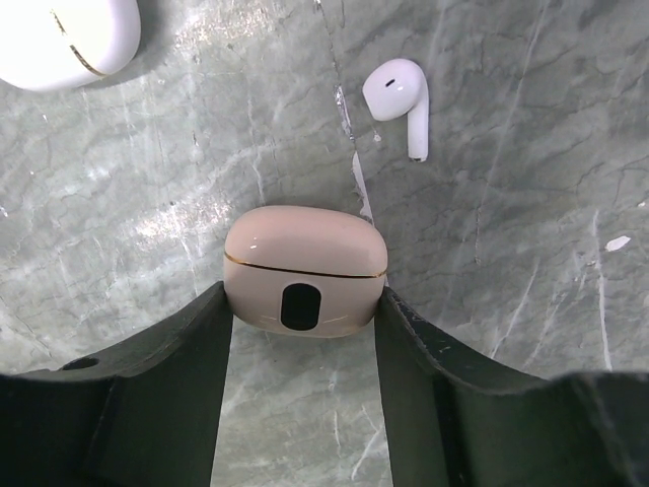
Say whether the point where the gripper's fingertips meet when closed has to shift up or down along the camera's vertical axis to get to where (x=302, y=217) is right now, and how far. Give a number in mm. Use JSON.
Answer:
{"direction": "up", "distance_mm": 26}

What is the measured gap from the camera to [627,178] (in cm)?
13.2

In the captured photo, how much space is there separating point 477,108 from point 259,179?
0.073 meters

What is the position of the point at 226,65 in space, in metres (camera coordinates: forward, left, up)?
(0.119, 0.029, 0.054)

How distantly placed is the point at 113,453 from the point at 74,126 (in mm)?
106

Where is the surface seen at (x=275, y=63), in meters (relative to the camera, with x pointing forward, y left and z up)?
(0.118, 0.014, 0.055)

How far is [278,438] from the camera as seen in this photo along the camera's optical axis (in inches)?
7.41

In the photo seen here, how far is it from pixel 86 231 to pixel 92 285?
0.075 feet

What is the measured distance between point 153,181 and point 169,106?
0.026 metres

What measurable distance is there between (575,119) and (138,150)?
0.141m

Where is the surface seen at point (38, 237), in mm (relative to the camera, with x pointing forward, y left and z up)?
(144, 104, 3)

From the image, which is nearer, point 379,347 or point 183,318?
point 183,318

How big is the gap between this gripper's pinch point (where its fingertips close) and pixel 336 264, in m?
0.032

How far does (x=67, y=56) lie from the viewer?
99 mm

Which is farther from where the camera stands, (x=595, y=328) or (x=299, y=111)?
(x=595, y=328)

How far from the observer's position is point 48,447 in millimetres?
52

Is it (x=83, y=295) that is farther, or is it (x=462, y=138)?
(x=83, y=295)

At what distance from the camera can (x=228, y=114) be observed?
0.409ft

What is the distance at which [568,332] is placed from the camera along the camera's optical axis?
16.0cm

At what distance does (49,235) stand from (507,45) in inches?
6.55

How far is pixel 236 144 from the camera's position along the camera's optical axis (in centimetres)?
12.9

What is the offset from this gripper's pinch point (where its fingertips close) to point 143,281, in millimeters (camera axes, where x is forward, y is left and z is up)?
(2, 63, 4)

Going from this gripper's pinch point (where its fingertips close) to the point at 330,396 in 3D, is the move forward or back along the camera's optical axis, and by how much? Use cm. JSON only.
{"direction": "forward", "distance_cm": 2.7}

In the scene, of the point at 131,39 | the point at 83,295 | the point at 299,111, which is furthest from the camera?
the point at 83,295

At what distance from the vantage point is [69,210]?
5.48 inches

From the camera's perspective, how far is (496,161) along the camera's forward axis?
13.0cm

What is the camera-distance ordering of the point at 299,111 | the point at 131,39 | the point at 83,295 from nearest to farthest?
the point at 131,39
the point at 299,111
the point at 83,295
